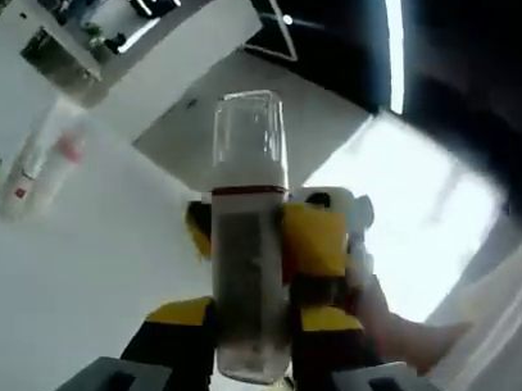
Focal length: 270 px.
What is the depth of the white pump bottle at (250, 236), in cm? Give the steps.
True size ≈ 2.6 cm
Endpoints: (210, 237), (280, 236)
Apparent size = √((280 − 210)² + (237 − 236)²) = 70 px
Distance from the camera = focal length × true size / apparent size = 270 × 2.6 / 70 = 10.0 cm
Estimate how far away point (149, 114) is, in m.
2.721
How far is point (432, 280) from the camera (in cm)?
179.6
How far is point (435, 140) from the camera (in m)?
2.297
